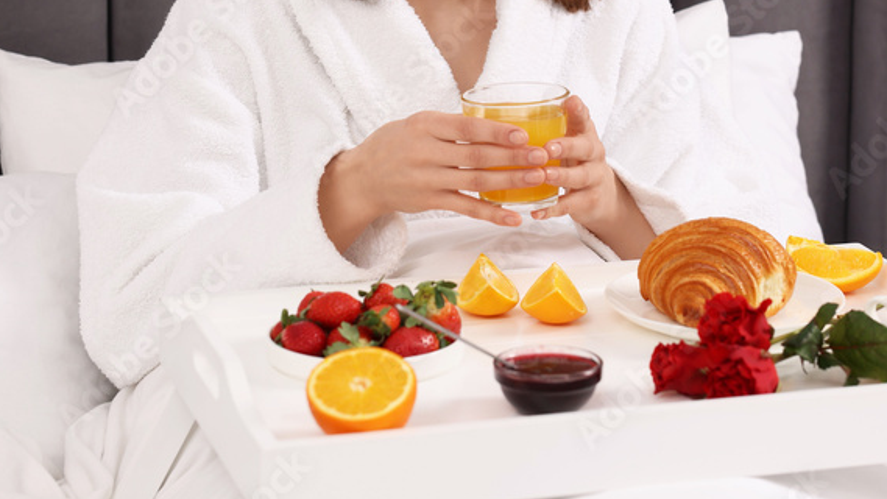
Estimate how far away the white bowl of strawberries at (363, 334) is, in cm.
129.1
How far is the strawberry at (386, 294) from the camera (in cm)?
132.8
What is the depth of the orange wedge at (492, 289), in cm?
143.2
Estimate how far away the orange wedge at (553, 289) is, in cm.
141.2
